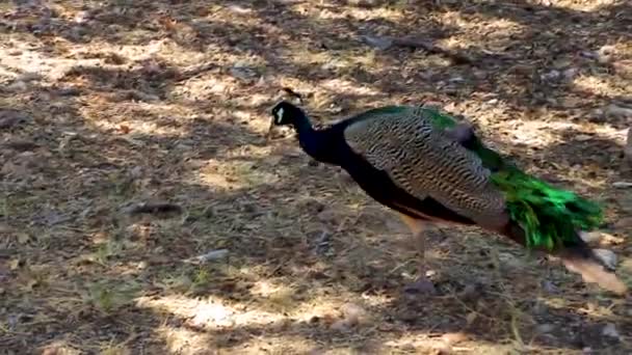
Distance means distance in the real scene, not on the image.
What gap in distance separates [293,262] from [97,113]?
161cm

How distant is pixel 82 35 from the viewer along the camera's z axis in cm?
599

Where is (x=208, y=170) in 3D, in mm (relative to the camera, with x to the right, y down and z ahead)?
(-438, -27, 4672)

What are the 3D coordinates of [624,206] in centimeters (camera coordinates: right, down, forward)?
(116, 11, 431)

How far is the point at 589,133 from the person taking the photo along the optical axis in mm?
4922

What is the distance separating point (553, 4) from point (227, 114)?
6.89ft

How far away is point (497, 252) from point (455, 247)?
15cm

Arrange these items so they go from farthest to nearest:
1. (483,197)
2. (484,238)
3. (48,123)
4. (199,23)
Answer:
(199,23) → (48,123) → (484,238) → (483,197)

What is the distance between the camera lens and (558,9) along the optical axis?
618 cm

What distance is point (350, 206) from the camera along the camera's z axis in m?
4.37

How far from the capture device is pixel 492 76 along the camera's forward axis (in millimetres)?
5500

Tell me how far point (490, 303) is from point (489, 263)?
0.28 meters

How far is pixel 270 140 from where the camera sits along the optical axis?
4.95 metres

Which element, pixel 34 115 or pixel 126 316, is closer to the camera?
pixel 126 316

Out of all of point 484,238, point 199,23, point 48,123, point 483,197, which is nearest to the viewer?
point 483,197

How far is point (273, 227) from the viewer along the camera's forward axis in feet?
13.8

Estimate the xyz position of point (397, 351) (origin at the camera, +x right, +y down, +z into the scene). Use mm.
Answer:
(247, 528, 3480)

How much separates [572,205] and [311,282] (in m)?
0.93

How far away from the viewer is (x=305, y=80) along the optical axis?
5.51 meters

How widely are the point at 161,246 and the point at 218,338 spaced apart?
65cm

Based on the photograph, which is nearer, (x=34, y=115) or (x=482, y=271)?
(x=482, y=271)

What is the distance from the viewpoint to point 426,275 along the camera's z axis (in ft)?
12.7
